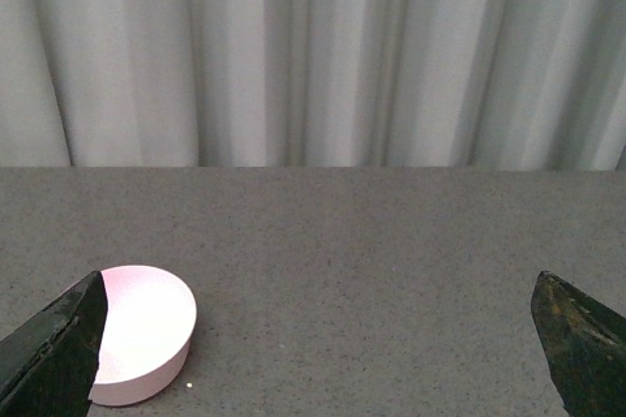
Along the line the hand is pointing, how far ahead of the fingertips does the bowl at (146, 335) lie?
about 24.4 centimetres
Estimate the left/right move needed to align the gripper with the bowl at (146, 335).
left: 11.4 centimetres
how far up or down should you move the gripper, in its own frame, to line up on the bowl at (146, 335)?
down: 28.6 centimetres
